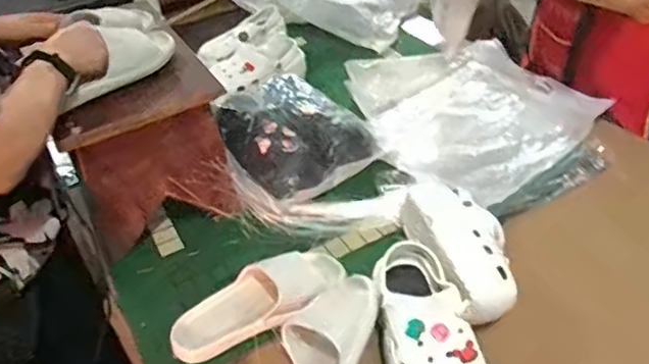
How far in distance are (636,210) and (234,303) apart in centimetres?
67.8

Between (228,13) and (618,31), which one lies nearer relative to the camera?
(618,31)

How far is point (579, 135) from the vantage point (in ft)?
3.555

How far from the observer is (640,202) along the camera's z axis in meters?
1.031

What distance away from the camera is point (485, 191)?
1.014 m

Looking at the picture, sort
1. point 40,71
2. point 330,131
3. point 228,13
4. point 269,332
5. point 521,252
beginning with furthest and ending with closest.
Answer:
1. point 228,13
2. point 330,131
3. point 521,252
4. point 269,332
5. point 40,71

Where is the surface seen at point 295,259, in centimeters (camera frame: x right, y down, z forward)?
(-4.5, 11.6, 92.1)

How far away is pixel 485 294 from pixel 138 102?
0.544 metres

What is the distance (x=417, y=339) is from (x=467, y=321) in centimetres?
6.8

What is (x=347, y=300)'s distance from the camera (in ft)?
2.662

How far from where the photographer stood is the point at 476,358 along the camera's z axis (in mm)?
735

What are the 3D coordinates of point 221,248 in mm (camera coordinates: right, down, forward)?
(-163, 104, 959)

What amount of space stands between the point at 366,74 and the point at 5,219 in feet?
2.420

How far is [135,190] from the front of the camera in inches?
37.01

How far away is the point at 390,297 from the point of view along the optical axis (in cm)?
80.2

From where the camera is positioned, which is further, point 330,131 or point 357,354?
point 330,131

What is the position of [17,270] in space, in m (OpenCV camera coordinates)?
(-0.394, 0.113, 0.768)

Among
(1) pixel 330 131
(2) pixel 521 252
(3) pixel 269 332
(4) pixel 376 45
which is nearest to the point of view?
(3) pixel 269 332

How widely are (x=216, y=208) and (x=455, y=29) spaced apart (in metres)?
0.598

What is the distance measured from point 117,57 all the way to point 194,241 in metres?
0.313

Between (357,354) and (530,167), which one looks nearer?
(357,354)

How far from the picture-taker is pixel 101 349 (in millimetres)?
1011

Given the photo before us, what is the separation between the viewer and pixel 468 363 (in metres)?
0.732
